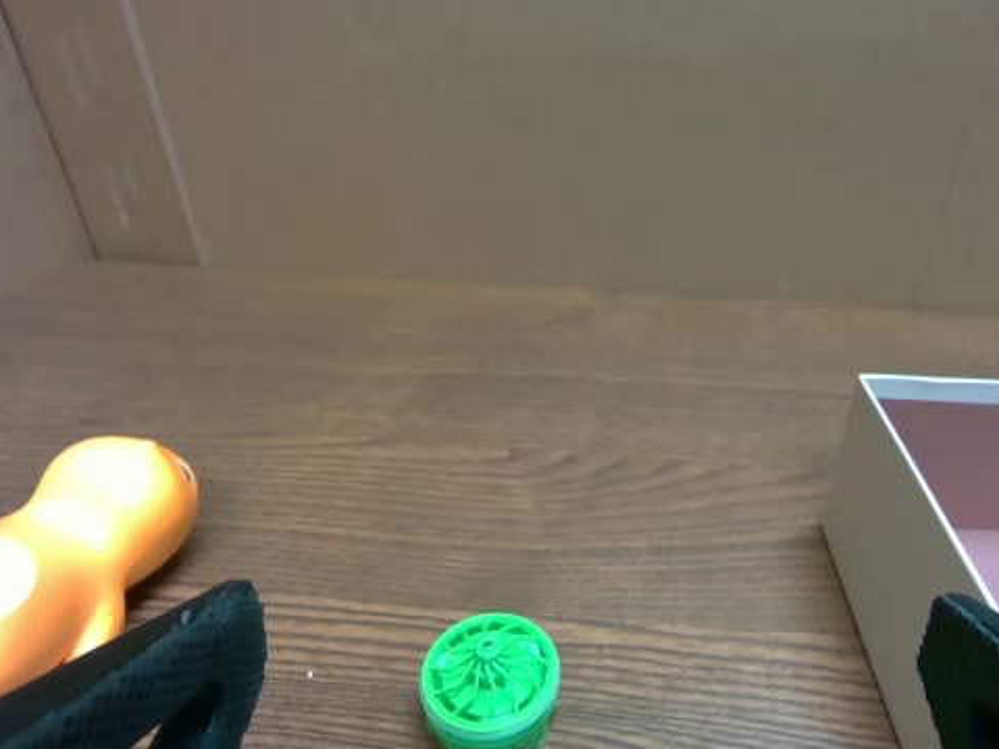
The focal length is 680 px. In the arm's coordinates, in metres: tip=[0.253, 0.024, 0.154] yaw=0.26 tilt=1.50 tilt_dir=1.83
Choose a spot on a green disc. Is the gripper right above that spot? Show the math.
Green disc: pixel (492, 673)
Where the gripper would land: below the image
Gap right in the image ≈ -0.034 m
Gap up in the image ≈ 0.091 m
Image right, in the arm's axes = (cos(yaw), sin(yaw)) = (cos(0.26), sin(0.26)) = (0.966, 0.257)
Image up, in the arm's axes = (-sin(yaw), cos(yaw)) = (-0.257, 0.966)
Move = gap right × image right + gap up × image up = -0.034 × (0.966, 0.257) + 0.091 × (-0.257, 0.966) = (-0.056, 0.079) m
Target = tip + move = (0.253, 0.024) + (-0.056, 0.079) = (0.197, 0.103) m
Length of the move = √((-0.056)² + 0.079²) = 0.097 m
Lined up (within 0.02 m)? 0.097 ≥ 0.02, so no
